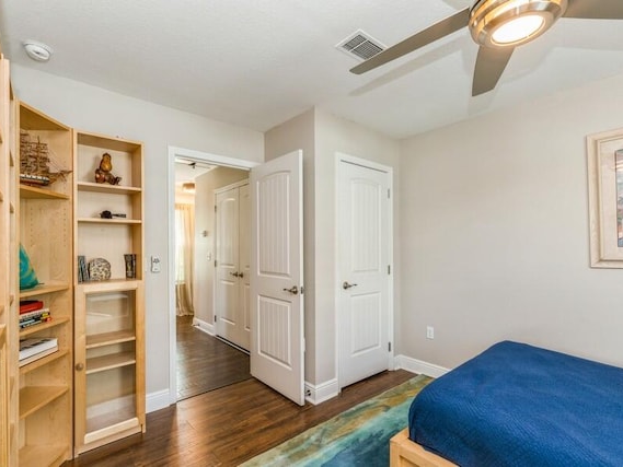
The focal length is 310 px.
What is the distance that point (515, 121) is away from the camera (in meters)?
2.65

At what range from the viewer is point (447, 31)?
124cm

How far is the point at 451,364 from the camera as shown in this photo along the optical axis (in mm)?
3024

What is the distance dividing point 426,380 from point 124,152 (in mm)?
3358

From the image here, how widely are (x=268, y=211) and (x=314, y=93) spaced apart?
107 centimetres

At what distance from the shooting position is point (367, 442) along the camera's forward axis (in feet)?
6.80

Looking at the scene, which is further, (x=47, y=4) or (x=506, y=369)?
(x=506, y=369)

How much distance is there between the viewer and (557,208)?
2439mm

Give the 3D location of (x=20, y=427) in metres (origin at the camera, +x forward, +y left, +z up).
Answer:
(1.78, 1.72, -1.14)

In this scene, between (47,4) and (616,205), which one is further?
(616,205)

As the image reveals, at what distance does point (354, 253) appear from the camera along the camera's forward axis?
2989mm

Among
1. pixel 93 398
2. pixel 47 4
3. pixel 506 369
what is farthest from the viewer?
pixel 93 398

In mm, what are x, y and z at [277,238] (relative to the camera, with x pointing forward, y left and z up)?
(2752, 305, -48)

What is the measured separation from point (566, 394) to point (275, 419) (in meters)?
1.83

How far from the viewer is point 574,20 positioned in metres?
1.68

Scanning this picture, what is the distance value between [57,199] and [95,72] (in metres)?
0.90

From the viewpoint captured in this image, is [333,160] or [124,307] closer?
[124,307]

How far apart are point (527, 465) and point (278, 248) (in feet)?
6.68

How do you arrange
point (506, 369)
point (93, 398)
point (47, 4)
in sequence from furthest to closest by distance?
point (93, 398), point (506, 369), point (47, 4)

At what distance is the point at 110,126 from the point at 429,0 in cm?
228

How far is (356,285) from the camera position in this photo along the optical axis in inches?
118

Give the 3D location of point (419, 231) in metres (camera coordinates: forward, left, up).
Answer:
(3.29, -1.13, 0.02)

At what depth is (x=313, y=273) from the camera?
8.75 ft
